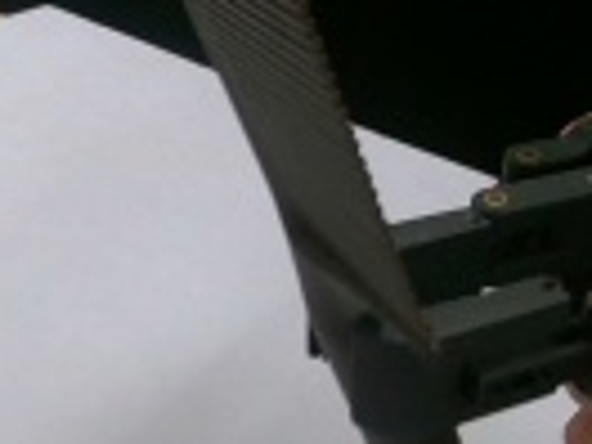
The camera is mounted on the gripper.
Measured in 3D, the distance from the point at [230, 338] to the point at [204, 347] is 1.3 centimetres.
Measured in 3D, the distance from the point at [168, 230] to the point at [432, 181] is 16.2 centimetres.
Measured in 3D, the distance from the point at [168, 334] to the point at [163, 257] is 5.1 centimetres.
The difference in camera distance, the point at [163, 257] minus the point at [540, 378], is 23.0 centimetres.
